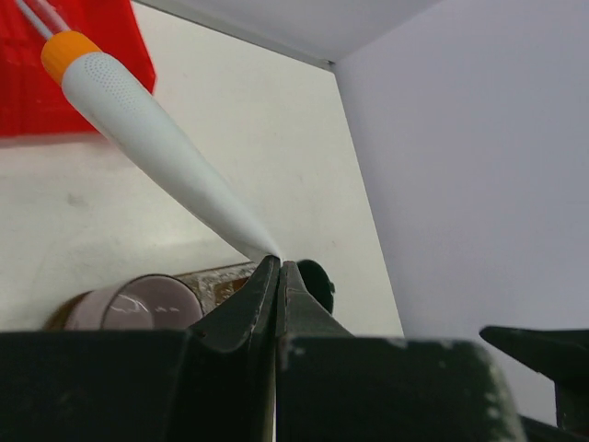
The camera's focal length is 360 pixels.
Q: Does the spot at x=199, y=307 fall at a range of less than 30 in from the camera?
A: Yes
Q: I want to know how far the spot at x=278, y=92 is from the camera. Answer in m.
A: 0.664
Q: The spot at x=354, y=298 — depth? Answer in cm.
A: 71.0
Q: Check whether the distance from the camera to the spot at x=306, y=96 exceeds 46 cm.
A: Yes
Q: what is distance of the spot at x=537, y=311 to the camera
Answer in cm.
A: 68.9
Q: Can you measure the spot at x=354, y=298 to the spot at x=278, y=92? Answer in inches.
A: 16.4
